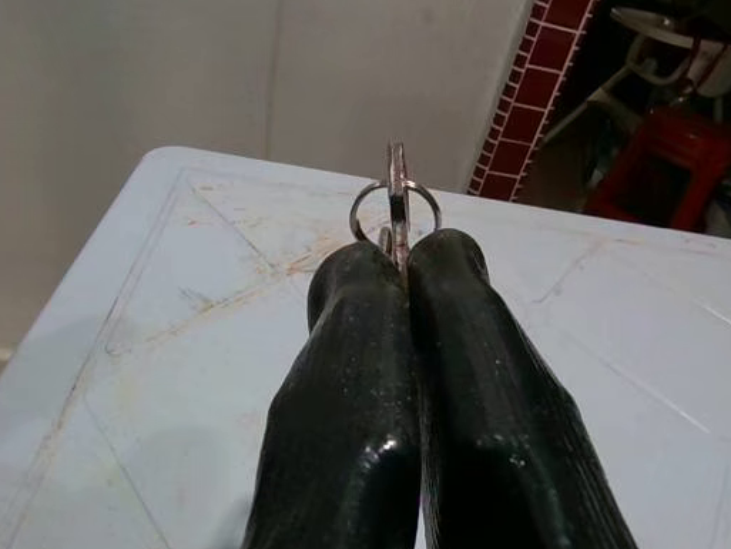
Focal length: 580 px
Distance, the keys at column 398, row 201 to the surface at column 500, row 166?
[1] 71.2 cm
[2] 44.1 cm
[1] 71.2 cm
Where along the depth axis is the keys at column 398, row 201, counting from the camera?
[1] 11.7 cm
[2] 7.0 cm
[1] 11.7 cm
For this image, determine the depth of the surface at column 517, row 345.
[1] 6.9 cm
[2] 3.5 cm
[1] 6.9 cm
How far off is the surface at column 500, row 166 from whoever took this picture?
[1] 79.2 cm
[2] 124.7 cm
[1] 79.2 cm
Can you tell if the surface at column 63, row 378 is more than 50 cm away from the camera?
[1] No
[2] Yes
[1] No
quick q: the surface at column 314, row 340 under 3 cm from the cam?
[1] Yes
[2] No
[2] No
